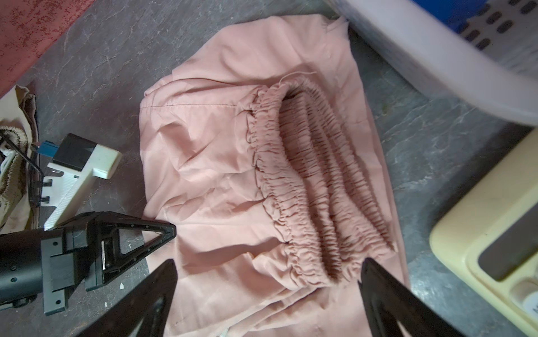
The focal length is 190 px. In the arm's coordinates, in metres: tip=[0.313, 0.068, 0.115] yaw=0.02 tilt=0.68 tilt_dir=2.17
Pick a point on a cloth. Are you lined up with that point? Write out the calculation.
Cloth: pixel (266, 177)
Going straight down, the gripper lands at: (294, 238)
Gap right in the picture ≈ -0.022 m
Gap up in the picture ≈ 0.045 m
Picture right, in the arm's axes = (cos(yaw), sin(yaw)) = (cos(0.02), sin(0.02)) = (1.000, 0.020)
Picture up, in the arm's axes = (-sin(yaw), cos(yaw)) = (-0.020, 1.000)
Move = gap right × picture right + gap up × picture up = -0.022 × (1.000, 0.020) + 0.045 × (-0.020, 1.000) = (-0.023, 0.045) m
Target = tip + move = (0.313, 0.068) + (-0.023, 0.045) = (0.290, 0.113) m
Length of the move = √((-0.023)² + 0.045²) = 0.051 m
Lined up (within 0.02 m)? 0.051 ≥ 0.02, so no
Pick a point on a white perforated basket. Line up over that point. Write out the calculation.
White perforated basket: pixel (479, 66)
Going straight down, the gripper lands at: (294, 238)
Gap right in the picture ≈ 0.085 m
Gap up in the picture ≈ 0.080 m
Picture right, in the arm's axes = (cos(yaw), sin(yaw)) = (cos(0.02), sin(0.02)) = (1.000, 0.020)
Picture up, in the arm's axes = (-sin(yaw), cos(yaw)) = (-0.020, 1.000)
Move = gap right × picture right + gap up × picture up = 0.085 × (1.000, 0.020) + 0.080 × (-0.020, 1.000) = (0.083, 0.082) m
Target = tip + move = (0.313, 0.068) + (0.083, 0.082) = (0.396, 0.150) m
Length of the move = √(0.083² + 0.082²) = 0.117 m
Lined up to begin with (within 0.02 m)? 0.117 ≥ 0.02, so no
